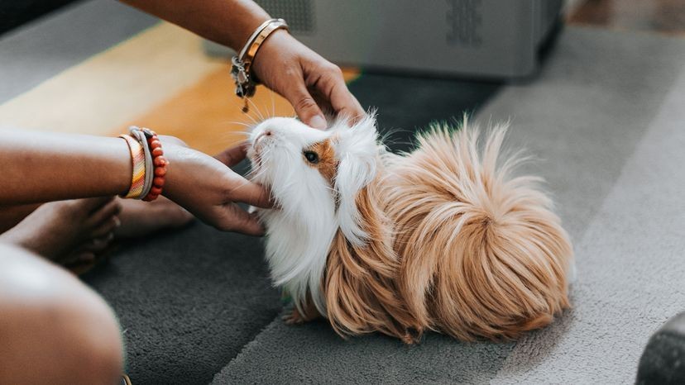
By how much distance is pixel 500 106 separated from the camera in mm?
1629

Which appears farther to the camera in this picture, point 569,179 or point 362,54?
point 362,54

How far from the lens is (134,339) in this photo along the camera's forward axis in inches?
39.3

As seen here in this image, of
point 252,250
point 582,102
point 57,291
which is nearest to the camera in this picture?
point 57,291

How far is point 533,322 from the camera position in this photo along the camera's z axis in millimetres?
925

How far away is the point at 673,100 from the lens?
5.28 feet

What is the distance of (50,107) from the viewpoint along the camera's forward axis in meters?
1.74

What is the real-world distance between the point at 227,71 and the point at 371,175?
3.78 feet

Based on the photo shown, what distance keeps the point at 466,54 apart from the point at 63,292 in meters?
1.39

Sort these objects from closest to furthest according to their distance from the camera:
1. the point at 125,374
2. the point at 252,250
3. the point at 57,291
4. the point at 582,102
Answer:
1. the point at 57,291
2. the point at 125,374
3. the point at 252,250
4. the point at 582,102

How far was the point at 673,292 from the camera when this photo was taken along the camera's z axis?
1.00 meters

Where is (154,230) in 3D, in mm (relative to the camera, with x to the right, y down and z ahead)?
(-331, 68, 1242)

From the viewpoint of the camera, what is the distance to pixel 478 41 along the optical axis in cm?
175

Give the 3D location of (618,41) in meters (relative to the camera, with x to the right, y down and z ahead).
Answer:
(0.75, -0.41, 1.93)

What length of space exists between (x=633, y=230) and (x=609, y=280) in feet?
0.52

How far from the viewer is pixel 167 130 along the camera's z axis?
1.66 m

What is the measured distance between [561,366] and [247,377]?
40 cm

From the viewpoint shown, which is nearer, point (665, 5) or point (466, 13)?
point (466, 13)

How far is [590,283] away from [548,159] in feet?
1.35

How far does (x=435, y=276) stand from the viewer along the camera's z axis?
0.90 metres

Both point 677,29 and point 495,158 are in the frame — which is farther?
point 677,29

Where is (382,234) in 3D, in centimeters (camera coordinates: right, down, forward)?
(5, 5, 88)

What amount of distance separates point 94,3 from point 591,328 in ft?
6.24
